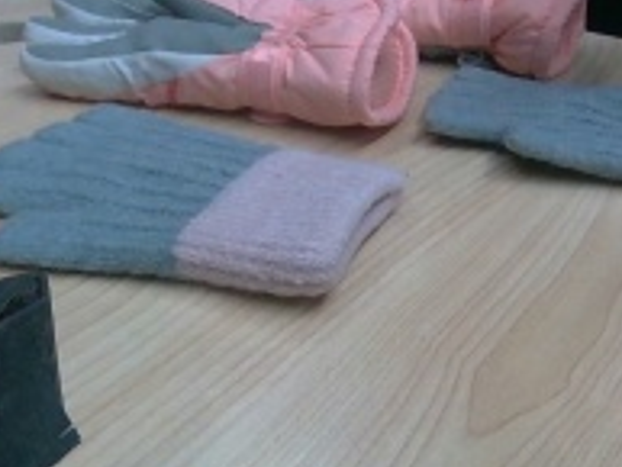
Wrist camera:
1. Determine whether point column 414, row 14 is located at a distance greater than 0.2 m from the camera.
Yep.
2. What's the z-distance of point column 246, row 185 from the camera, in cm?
24.6 cm.
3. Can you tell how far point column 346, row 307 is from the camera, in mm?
213 mm.
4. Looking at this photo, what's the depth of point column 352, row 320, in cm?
20.7 cm.
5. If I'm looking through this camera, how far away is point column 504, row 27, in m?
0.371 m.
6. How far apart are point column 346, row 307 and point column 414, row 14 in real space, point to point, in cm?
23.2 cm.
